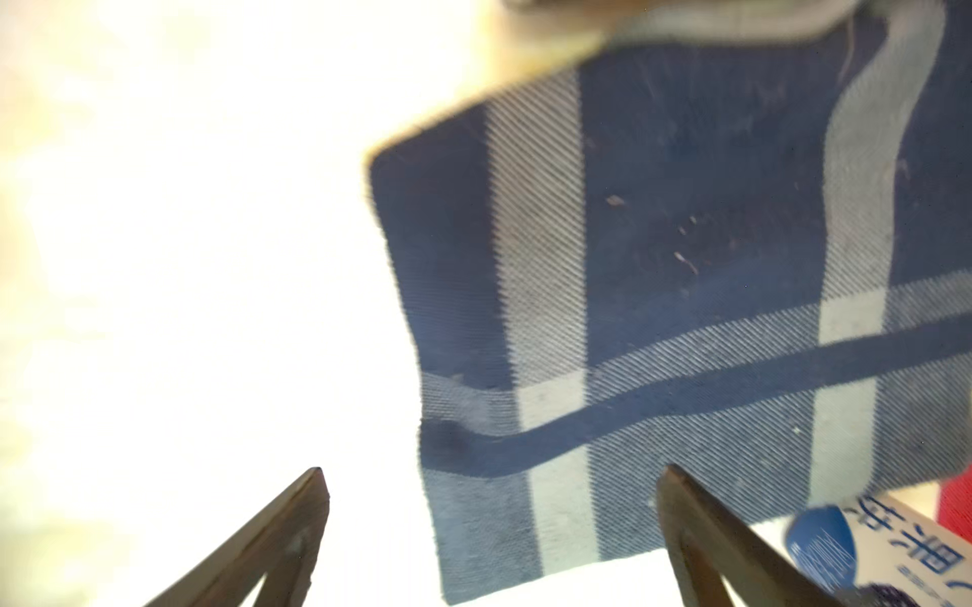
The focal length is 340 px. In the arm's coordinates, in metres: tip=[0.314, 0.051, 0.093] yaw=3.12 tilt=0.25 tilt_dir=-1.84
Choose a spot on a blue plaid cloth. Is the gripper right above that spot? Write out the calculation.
Blue plaid cloth: pixel (684, 262)
Going straight down, the gripper lands at: (480, 387)
Gap right in the image ≈ 0.079 m
Gap up in the image ≈ 0.054 m
Image right, in the arm's axes = (cos(yaw), sin(yaw)) = (cos(3.12), sin(3.12)) = (-1.000, 0.022)
Image up, in the arm's axes = (-sin(yaw), cos(yaw)) = (-0.022, -1.000)
Move = gap right * image right + gap up * image up = 0.079 * (-1.000, 0.022) + 0.054 * (-0.022, -1.000) = (-0.080, -0.052) m
Target = tip + move = (0.314, 0.051) + (-0.080, -0.052) = (0.234, -0.001) m
Length of the move = sqrt((-0.080)^2 + (-0.052)^2) = 0.095 m
Lined up (within 0.02 m)? 0.095 >= 0.02, so no
